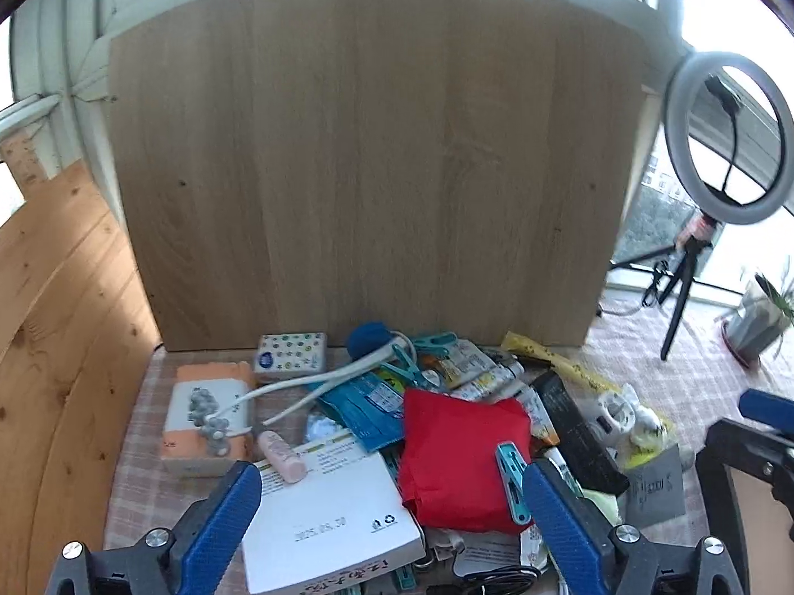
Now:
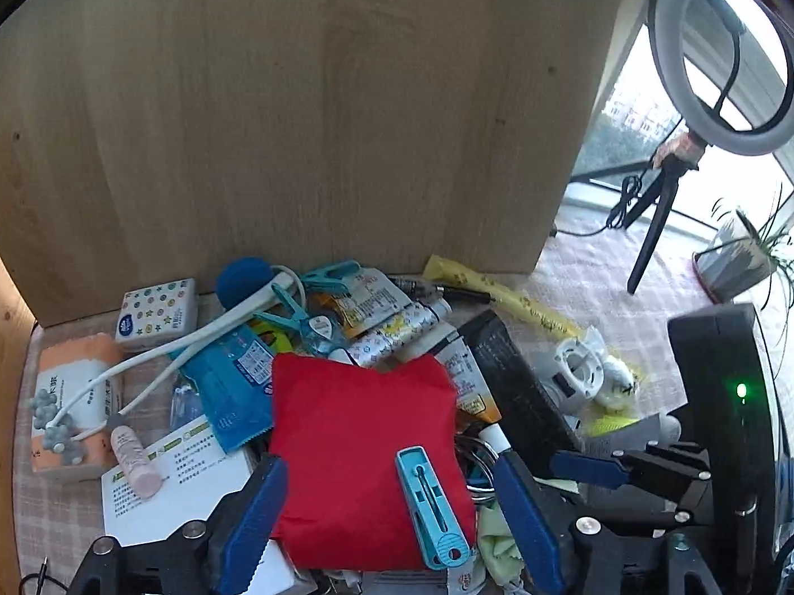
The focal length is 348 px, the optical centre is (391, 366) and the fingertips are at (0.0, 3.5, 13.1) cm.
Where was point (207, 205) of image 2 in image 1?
[348, 279]
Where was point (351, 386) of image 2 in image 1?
[462, 411]
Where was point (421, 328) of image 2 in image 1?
[503, 382]
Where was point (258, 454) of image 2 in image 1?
[386, 459]
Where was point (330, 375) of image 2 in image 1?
[446, 404]
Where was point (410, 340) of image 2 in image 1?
[495, 390]
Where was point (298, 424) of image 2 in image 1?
[427, 432]
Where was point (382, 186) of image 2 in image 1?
[476, 278]
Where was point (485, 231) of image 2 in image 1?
[546, 313]
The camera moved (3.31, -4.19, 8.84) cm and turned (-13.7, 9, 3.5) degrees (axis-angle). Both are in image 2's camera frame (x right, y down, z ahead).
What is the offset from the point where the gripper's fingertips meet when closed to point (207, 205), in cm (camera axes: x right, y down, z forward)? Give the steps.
Same point in image 1: (348, 279)
Lens distortion: too large to triangulate
Depth ≈ 20.8 cm
Right of the camera ≈ -13.4 cm
Down from the camera ≈ -11.7 cm
From the fingertips = (right, down, depth) - fingertips = (-13.4, -11.7, 20.8) - (0.0, 3.5, 13.1) = (-13.4, -15.2, 7.7) cm
Between the fingers? no
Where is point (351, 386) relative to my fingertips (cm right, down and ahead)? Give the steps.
Same point in image 1: (462, 411)
Lens distortion: small
With the camera's turn undone = (462, 411) rotated by (13.7, -9, -3.5) degrees = (406, 325)
Disparity in y = 325 - 386 = -61 px
Pixels from centre = 325 - 366 = -41 px
Depth = (focal length × move down - pixels from centre × move ahead) / disparity = (348 × (-4.19) - (-41) × 8.84) / (-61) = (-1458.12 - (-362.44)) / (-61) = -1095.68 / (-61) = 18.0 cm
Right of the camera = (x - centre x) × depth / focal length = (351 - 391) × 18.0 / 348 = -2.1 cm
Down from the camera = (y - centre y) × depth / focal length = (386 - 366) × 18.0 / 348 = 1.0 cm
From the fingertips = (right, down, depth) - fingertips = (-2.1, 1.0, 18.0) - (0.0, 3.5, 13.1) = (-2.1, -2.5, 4.9) cm
Between the fingers? no
